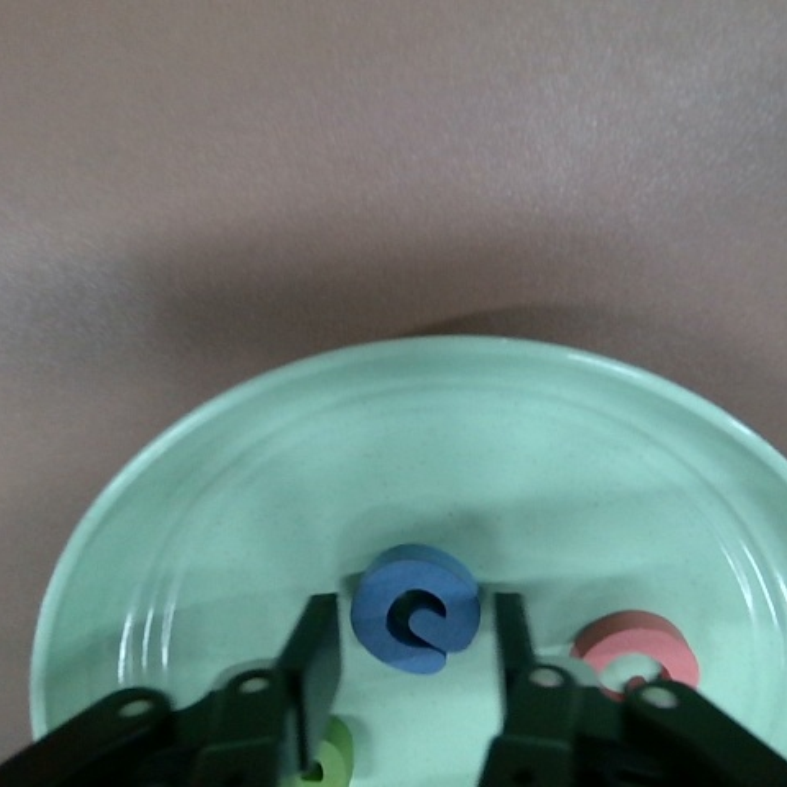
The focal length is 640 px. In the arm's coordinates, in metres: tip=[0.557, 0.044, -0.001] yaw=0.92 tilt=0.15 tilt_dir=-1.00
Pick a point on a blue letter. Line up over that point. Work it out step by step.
Blue letter: at (415, 612)
Spot straight below the gripper: (414, 627)
Gap right in the image ≈ 0.002 m
Gap up in the image ≈ 0.012 m
Image right, in the arm's axes = (cos(yaw), sin(yaw)) = (cos(0.92), sin(0.92)) = (0.606, 0.796)
Image up, in the arm's axes = (-sin(yaw), cos(yaw)) = (-0.796, 0.606)
Move = gap right * image right + gap up * image up = 0.002 * (0.606, 0.796) + 0.012 * (-0.796, 0.606) = (-0.008, 0.009) m
New position = tip + move = (0.557, 0.044) + (-0.008, 0.009) = (0.549, 0.053) m
Distance to move = sqrt((-0.008)^2 + 0.009^2) = 0.012 m
Lined up before the move (within 0.02 m)? 0.012 < 0.02, so yes
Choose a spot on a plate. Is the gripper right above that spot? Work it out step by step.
Plate: at (469, 441)
Spot straight below the gripper: (414, 627)
Gap right in the image ≈ 0.015 m
Gap up in the image ≈ 0.052 m
Image right, in the arm's axes = (cos(yaw), sin(yaw)) = (cos(0.92), sin(0.92)) = (0.606, 0.796)
Image up, in the arm's axes = (-sin(yaw), cos(yaw)) = (-0.796, 0.606)
Move = gap right * image right + gap up * image up = 0.015 * (0.606, 0.796) + 0.052 * (-0.796, 0.606) = (-0.032, 0.043) m
New position = tip + move = (0.557, 0.044) + (-0.032, 0.043) = (0.525, 0.087) m
Distance to move = sqrt((-0.032)^2 + 0.043^2) = 0.054 m
Lined up (within 0.02 m)? 0.054 >= 0.02, so no
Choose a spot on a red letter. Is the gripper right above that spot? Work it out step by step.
Red letter: at (632, 646)
Spot straight below the gripper: (414, 627)
Gap right in the image ≈ 0.055 m
Gap up in the image ≈ -0.001 m
Image right, in the arm's axes = (cos(yaw), sin(yaw)) = (cos(0.92), sin(0.92)) = (0.606, 0.796)
Image up, in the arm's axes = (-sin(yaw), cos(yaw)) = (-0.796, 0.606)
Move = gap right * image right + gap up * image up = 0.055 * (0.606, 0.796) + (-0.001) * (-0.796, 0.606) = (0.034, 0.043) m
New position = tip + move = (0.557, 0.044) + (0.034, 0.043) = (0.591, 0.087) m
Distance to move = sqrt(0.034^2 + 0.043^2) = 0.055 m
Lined up (within 0.02 m)? 0.055 >= 0.02, so no
